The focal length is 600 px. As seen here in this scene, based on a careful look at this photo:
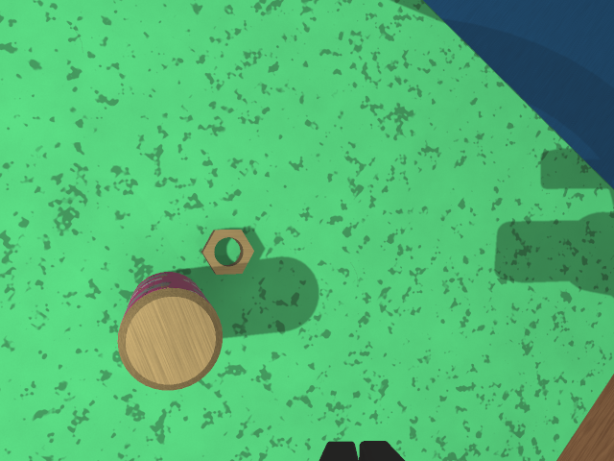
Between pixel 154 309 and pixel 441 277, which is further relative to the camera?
pixel 441 277

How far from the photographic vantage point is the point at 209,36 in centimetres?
44.2

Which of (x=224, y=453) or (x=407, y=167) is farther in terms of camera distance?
(x=407, y=167)

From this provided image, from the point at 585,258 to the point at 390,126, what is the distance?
0.21 m

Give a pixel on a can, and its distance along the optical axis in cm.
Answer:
[169,332], 30.4 cm

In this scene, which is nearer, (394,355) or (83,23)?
(83,23)

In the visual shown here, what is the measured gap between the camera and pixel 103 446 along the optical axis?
16.66 inches

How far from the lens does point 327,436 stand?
0.46 meters

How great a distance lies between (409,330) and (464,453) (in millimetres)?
115

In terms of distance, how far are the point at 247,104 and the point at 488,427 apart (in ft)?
1.08

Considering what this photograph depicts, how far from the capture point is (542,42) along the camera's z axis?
1.50 m

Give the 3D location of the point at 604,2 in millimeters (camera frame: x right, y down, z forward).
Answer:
(772, -590, 1543)

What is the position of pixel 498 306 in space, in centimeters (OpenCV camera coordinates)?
(16.1, 6.4, 50.0)

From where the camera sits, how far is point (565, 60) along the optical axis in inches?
59.59

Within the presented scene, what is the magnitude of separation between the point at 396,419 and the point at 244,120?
264 mm

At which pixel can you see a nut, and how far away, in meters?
[243,255], 0.430 meters

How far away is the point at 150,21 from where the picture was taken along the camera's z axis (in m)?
0.43

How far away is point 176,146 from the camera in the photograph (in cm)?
43.6

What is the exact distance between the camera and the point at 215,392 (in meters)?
0.44
